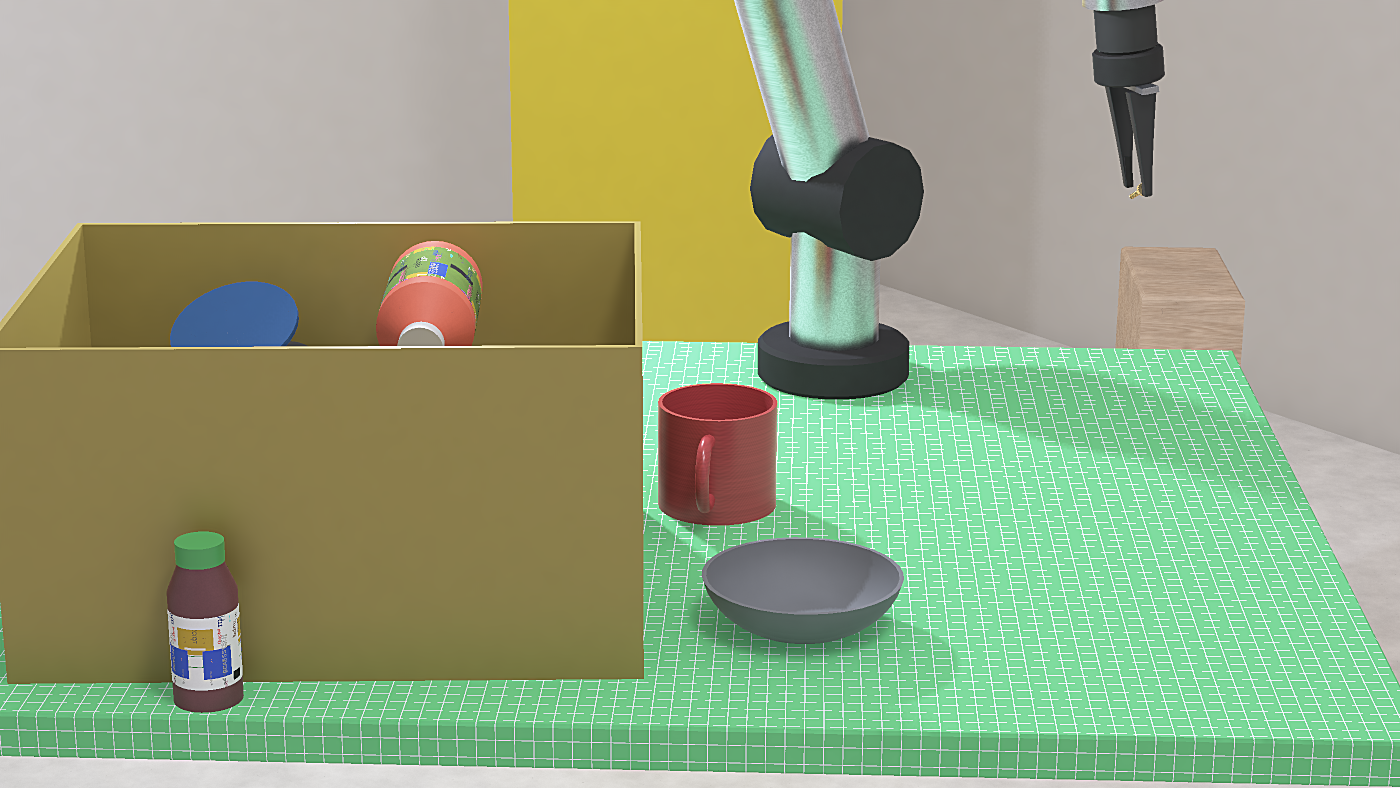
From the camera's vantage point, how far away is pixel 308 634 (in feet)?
5.394

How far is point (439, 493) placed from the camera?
1617mm

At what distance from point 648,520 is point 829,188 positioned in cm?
36.3

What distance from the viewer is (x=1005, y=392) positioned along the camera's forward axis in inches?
86.88

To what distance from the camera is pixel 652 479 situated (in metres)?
2.004

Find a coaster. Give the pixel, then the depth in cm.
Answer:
(238, 318), 181.0 cm

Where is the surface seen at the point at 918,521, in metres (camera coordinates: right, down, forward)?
(0.160, 0.093, 1.922)

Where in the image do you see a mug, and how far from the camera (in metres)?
(717,453), 1.895 metres

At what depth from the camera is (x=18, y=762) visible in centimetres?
314.8

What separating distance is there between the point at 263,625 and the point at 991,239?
3340 millimetres

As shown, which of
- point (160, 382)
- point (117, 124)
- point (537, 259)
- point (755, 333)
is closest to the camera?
point (160, 382)

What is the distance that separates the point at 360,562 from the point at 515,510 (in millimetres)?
103

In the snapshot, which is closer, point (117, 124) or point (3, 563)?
point (3, 563)

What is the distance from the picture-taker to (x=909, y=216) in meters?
2.182

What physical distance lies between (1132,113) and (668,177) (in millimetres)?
1285

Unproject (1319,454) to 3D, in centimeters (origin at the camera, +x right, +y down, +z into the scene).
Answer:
(99.2, 9.7, 420.2)

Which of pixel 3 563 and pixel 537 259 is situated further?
pixel 537 259

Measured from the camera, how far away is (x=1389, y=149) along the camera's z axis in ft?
13.453

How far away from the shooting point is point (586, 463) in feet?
5.292
